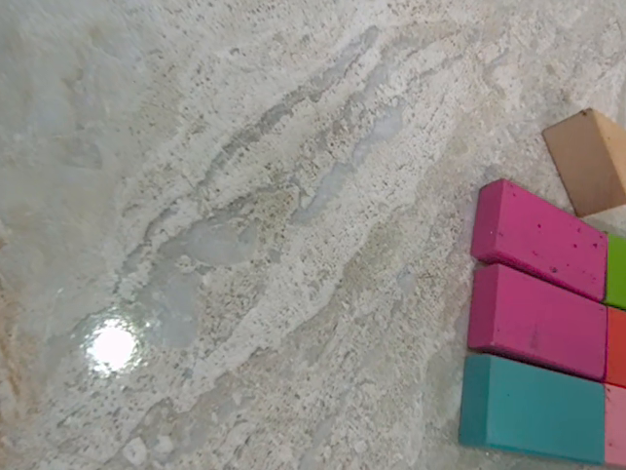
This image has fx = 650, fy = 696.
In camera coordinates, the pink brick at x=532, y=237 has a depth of 254 millimetres.
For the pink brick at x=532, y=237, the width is 28 millimetres.
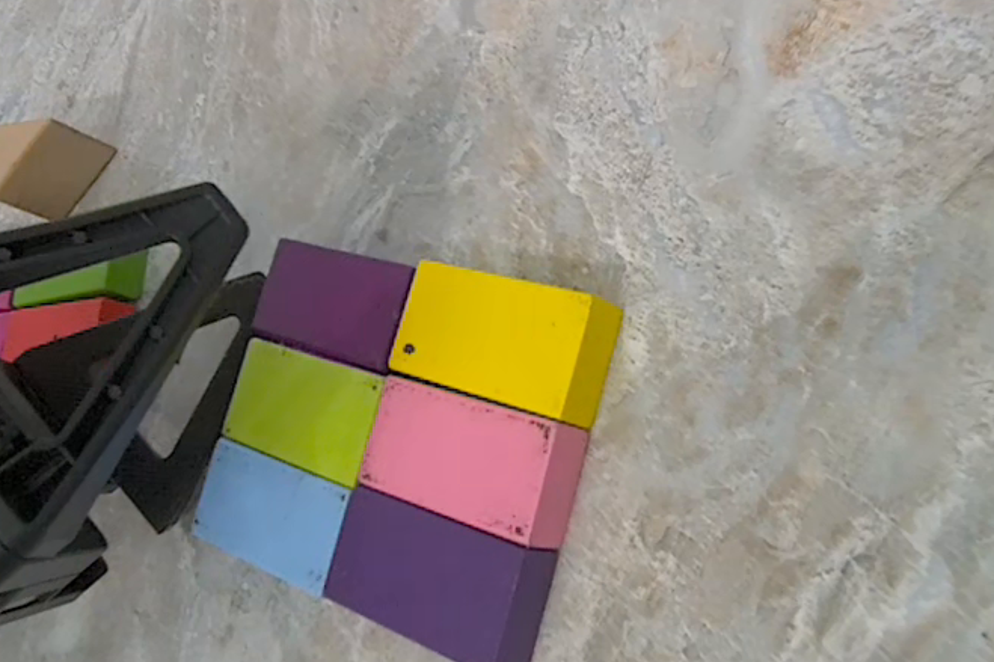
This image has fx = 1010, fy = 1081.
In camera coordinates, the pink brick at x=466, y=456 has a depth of 259 millimetres.
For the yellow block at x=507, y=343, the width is 30 millimetres.
